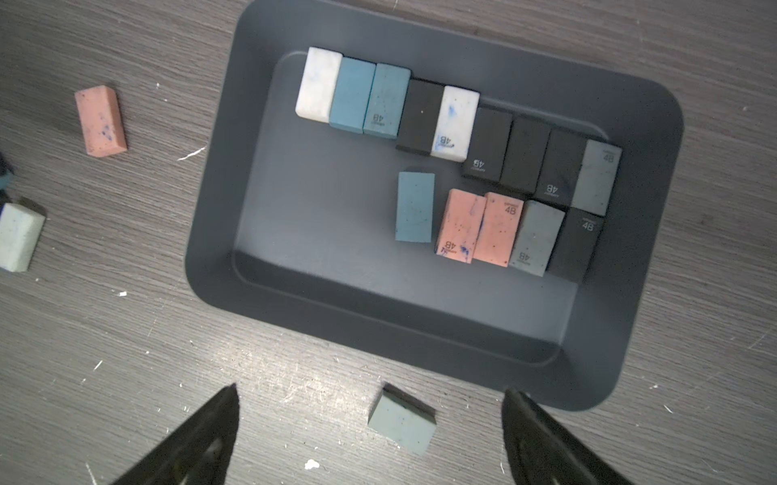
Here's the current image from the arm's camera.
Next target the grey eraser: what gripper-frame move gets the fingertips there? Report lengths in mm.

right by 17, down by 108 and forward by 58

